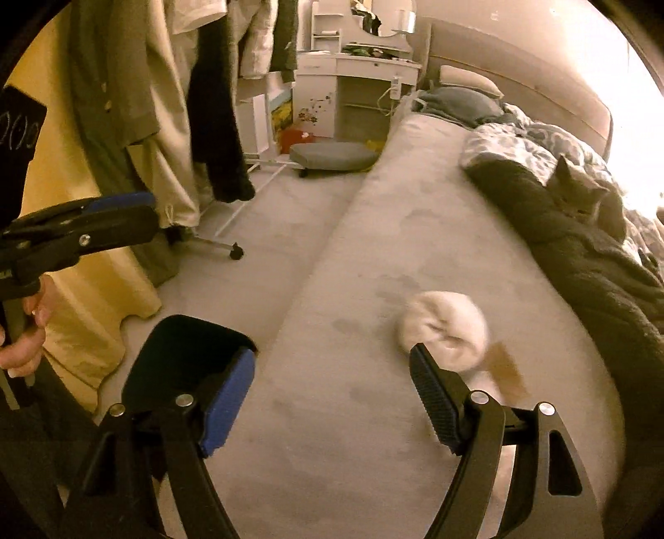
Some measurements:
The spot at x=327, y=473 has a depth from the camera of 0.13 m.
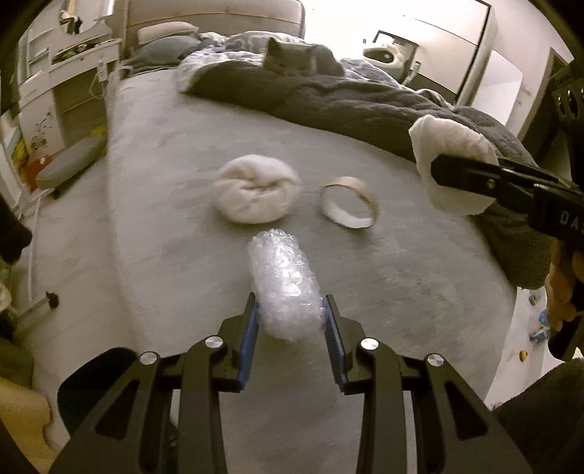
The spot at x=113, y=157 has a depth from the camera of 0.25 m.
